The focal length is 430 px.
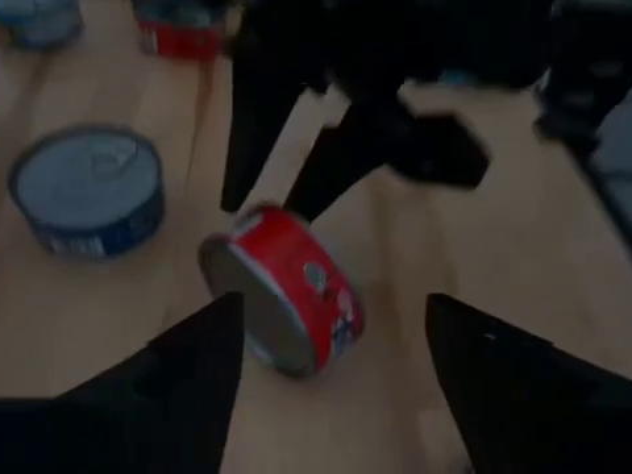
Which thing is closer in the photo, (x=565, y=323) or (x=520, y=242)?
(x=565, y=323)

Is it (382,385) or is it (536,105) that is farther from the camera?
(536,105)

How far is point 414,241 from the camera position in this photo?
0.980 feet

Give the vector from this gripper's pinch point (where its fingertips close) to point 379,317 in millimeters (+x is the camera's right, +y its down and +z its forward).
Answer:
(32, 29, 148)

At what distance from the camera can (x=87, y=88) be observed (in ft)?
1.10

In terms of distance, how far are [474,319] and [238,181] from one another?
0.439 ft

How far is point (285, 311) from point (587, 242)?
264 mm

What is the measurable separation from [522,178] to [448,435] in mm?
228

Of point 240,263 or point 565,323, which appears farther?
point 565,323

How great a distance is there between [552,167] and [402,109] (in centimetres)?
22.8

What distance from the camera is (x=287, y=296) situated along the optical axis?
17.6 centimetres

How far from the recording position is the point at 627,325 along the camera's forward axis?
286 mm

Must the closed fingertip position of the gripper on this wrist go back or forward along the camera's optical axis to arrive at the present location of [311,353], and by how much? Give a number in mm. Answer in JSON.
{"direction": "forward", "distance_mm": 77}

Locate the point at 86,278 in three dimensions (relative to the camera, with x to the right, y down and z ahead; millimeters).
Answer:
(-133, 24, 240)

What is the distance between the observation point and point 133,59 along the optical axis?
368 millimetres

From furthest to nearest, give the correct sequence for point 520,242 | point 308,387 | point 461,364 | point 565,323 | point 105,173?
point 520,242 → point 565,323 → point 105,173 → point 308,387 → point 461,364

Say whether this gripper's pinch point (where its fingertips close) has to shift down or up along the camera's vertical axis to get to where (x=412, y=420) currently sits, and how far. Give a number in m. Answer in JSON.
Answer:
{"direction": "down", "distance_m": 0.077}

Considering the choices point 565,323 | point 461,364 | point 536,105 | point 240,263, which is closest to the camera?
point 461,364

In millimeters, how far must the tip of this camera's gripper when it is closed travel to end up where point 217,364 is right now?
36

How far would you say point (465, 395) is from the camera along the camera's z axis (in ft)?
0.29

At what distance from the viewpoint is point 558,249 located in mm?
318

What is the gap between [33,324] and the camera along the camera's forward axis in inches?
8.64

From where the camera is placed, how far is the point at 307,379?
22.8 cm

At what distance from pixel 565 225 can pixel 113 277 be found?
12.78 inches

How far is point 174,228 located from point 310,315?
132 mm

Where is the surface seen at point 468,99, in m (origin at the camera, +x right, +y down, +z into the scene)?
(0.147, -0.133, 0.418)

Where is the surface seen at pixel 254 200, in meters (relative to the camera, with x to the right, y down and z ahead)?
(-0.043, -0.025, 0.296)
